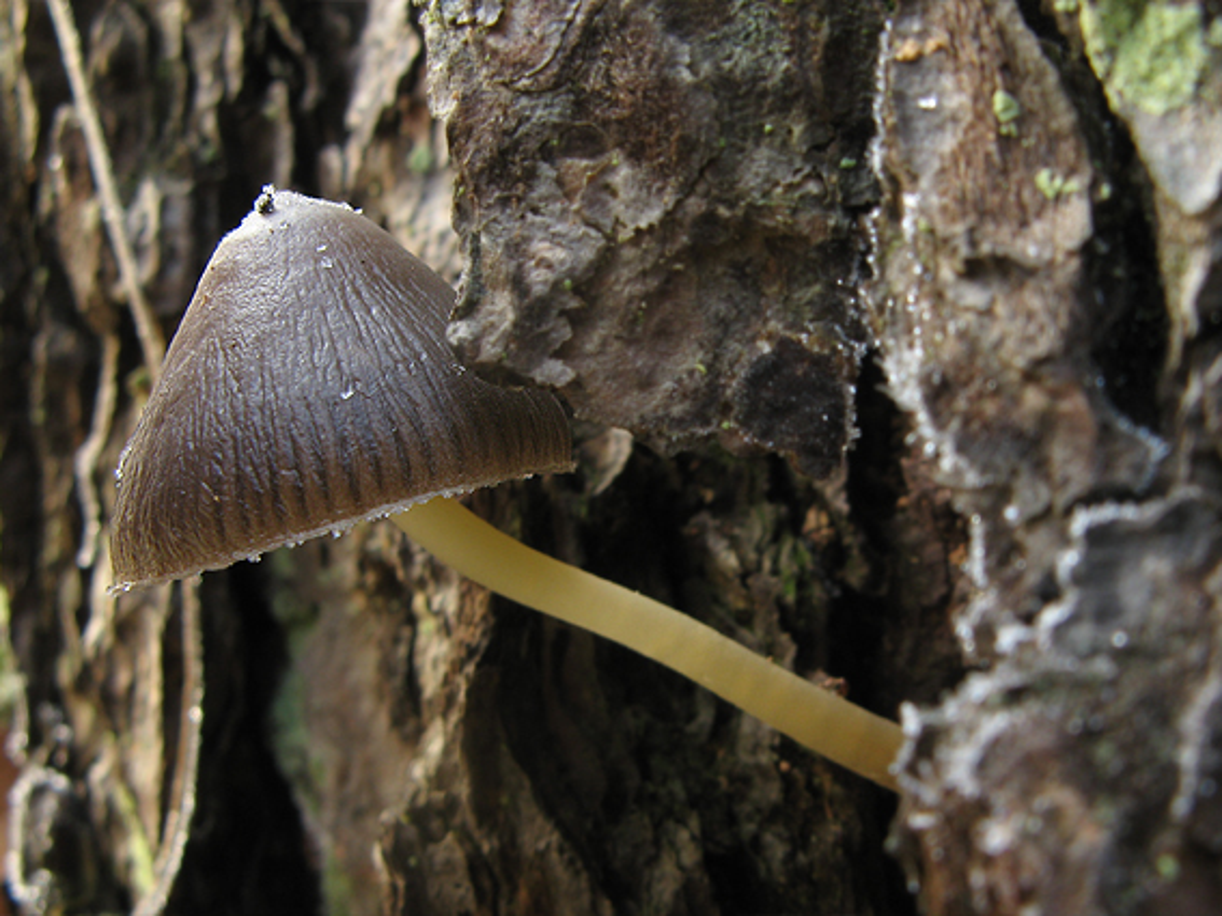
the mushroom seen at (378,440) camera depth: 48 mm
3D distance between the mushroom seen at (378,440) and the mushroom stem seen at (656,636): 15 mm
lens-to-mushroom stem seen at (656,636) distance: 53 mm
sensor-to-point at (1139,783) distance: 36 mm
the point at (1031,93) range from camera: 42 mm
